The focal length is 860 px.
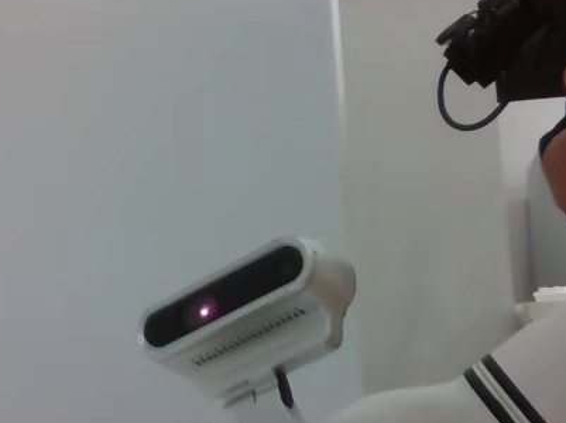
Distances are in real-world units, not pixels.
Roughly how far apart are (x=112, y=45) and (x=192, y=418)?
0.350 metres

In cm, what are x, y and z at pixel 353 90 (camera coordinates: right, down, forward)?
(15.3, -26.3, 190.8)

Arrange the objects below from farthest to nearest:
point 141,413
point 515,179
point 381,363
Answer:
point 515,179
point 381,363
point 141,413

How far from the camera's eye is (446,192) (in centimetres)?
186.2

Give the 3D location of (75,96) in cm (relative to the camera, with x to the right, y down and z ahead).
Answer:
(-19.3, -10.7, 79.7)

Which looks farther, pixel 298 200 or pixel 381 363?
pixel 381 363

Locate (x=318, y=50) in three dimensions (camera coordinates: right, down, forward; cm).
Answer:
(3.1, -14.4, 78.1)

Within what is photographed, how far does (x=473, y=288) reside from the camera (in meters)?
1.830

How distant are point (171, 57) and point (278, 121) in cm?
11.7

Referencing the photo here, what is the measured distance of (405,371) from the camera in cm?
179.4

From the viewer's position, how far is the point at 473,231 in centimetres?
184.8

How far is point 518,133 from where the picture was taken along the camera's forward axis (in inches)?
137.30

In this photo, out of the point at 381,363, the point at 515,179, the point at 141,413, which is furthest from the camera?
the point at 515,179

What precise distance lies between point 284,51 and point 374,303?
110.8 cm

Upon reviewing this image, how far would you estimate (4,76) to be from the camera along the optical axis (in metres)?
0.806

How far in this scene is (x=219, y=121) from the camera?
2.564ft

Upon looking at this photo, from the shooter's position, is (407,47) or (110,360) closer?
(110,360)

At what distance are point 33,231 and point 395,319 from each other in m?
1.150

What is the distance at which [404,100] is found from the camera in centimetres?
189.7

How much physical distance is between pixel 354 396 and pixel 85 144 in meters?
0.336

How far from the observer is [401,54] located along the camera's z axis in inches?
75.27

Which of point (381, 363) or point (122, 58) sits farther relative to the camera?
point (381, 363)

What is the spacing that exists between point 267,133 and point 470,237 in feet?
3.785
